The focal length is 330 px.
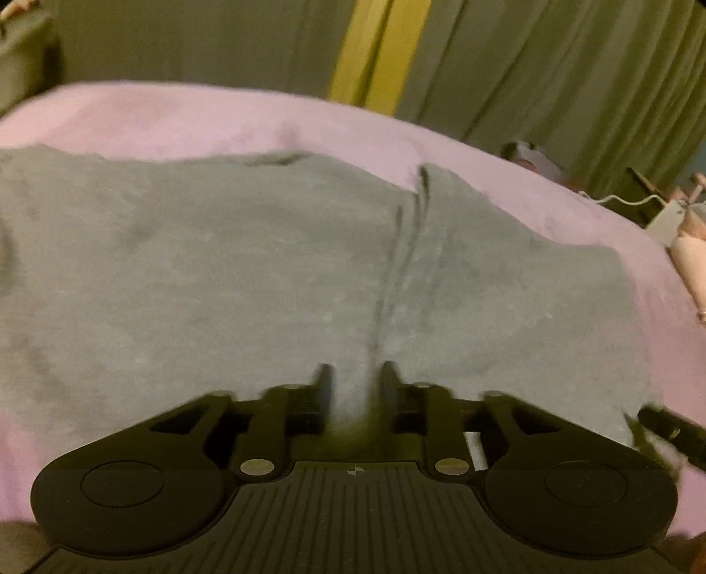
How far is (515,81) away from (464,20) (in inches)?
11.07

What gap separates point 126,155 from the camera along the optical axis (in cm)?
24.9

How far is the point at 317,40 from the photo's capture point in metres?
0.828

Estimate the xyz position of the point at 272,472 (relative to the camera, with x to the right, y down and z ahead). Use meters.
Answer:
(-0.018, 0.036, 0.061)

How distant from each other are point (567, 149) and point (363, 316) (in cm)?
134.3

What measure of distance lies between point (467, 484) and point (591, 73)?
139.5 centimetres

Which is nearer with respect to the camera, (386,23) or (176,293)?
(176,293)

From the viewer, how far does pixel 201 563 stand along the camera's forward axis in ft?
0.114

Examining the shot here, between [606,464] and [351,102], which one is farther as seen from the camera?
[351,102]

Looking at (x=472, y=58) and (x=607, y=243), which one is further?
(x=472, y=58)

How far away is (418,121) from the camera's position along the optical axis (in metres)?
1.018

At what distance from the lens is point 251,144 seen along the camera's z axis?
29.1 centimetres

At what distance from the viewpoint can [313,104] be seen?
38.9 centimetres

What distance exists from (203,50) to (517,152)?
3.875 ft

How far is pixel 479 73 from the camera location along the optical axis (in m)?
0.870

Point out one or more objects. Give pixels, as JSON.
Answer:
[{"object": "white cable", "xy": [625, 202]}]

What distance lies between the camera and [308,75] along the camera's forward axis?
926mm

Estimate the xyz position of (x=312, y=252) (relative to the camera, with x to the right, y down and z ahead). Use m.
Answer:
(-0.026, -0.026, 0.190)
